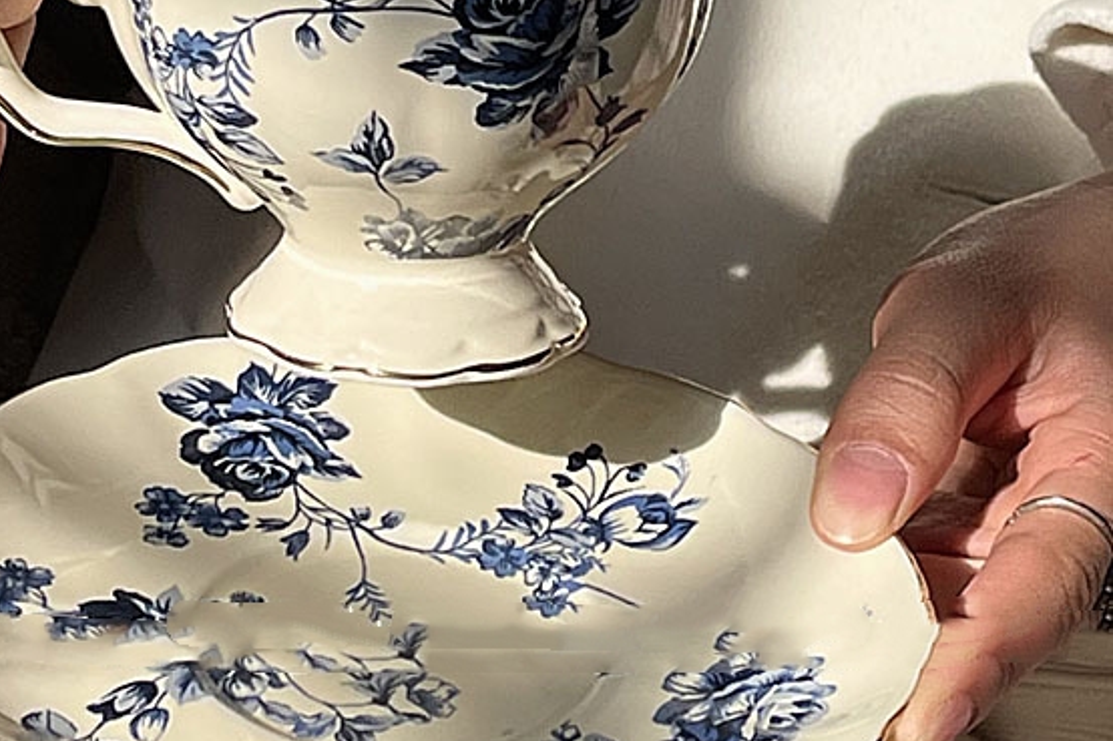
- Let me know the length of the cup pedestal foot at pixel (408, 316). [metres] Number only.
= 0.052
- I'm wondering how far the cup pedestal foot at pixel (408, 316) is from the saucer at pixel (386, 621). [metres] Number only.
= 0.058
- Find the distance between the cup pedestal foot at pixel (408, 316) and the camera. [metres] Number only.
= 0.528
